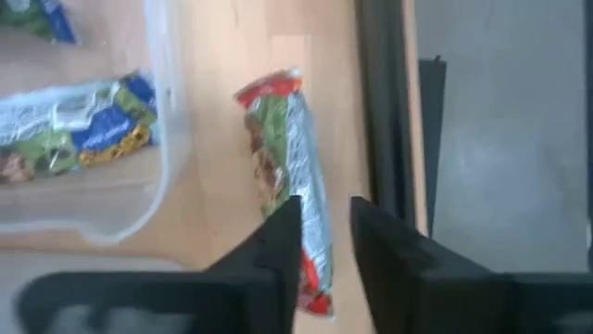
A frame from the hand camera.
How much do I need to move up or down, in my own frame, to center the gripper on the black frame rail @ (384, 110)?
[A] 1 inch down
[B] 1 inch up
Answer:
B
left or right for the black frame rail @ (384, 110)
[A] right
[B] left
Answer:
A
